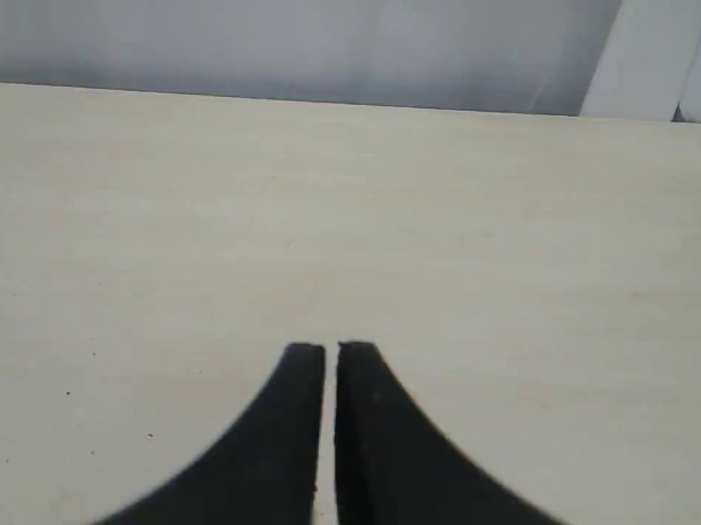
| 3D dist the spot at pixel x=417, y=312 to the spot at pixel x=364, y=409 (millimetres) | 324 |
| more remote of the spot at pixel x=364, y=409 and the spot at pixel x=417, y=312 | spot at pixel x=417, y=312 |
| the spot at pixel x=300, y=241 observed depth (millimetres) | 463 |
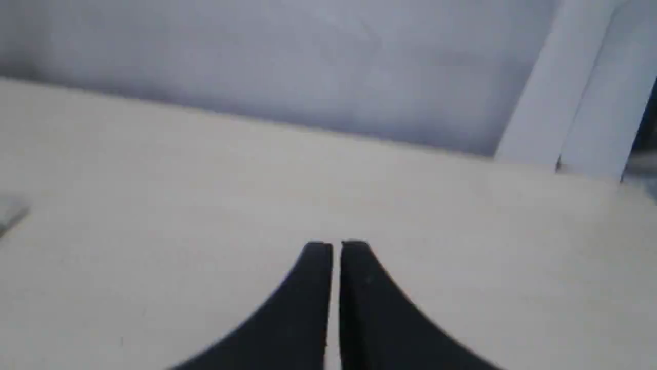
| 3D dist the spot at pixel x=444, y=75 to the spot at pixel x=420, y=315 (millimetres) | 661 |
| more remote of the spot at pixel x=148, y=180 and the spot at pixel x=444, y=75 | spot at pixel x=444, y=75 |
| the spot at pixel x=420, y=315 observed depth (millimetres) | 81 |
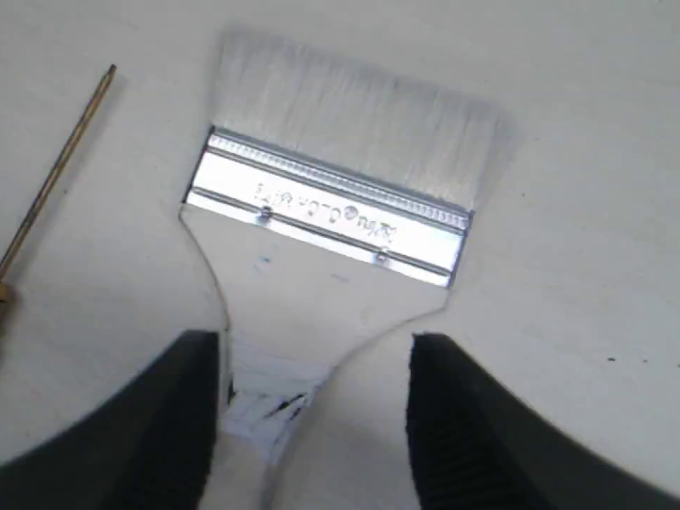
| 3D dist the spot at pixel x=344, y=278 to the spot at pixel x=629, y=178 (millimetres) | 107 |
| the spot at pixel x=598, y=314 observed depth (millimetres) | 224 |
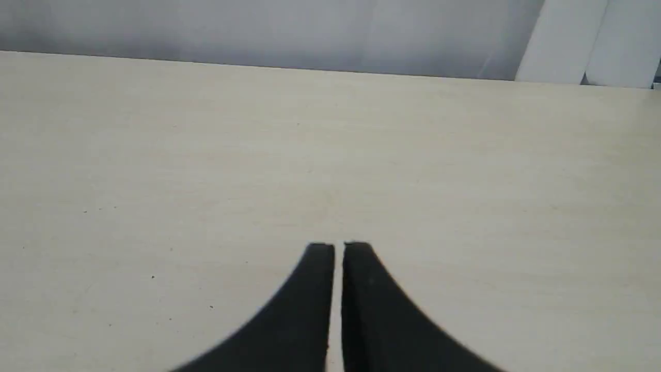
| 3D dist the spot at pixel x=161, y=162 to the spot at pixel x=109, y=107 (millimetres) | 145 |
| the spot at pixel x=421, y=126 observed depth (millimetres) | 560 |
